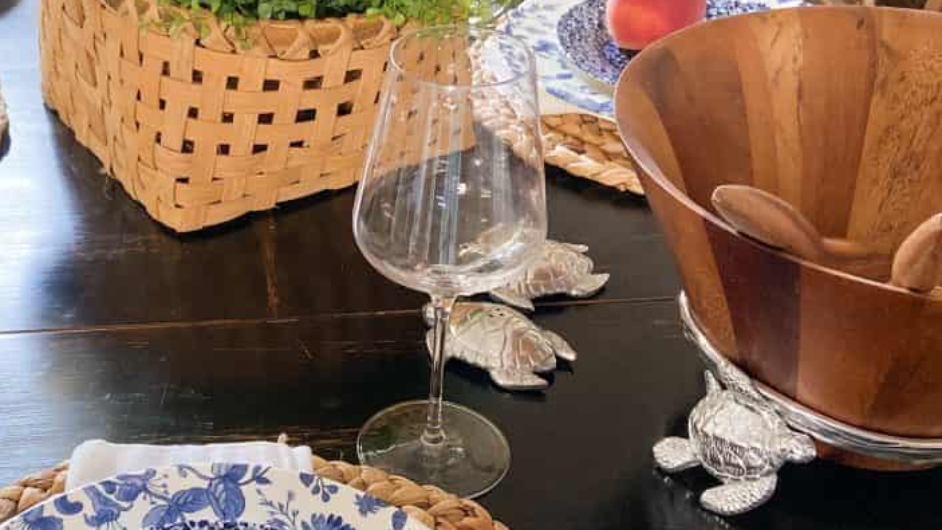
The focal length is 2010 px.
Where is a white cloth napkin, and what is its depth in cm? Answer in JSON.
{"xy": [156, 458], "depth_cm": 98.0}
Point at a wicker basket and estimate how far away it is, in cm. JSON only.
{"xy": [209, 97], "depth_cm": 112.5}
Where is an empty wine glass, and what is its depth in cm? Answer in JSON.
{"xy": [448, 226], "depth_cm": 97.0}
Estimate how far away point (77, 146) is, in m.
1.29
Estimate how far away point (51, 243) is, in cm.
119.2
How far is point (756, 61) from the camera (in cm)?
104.0
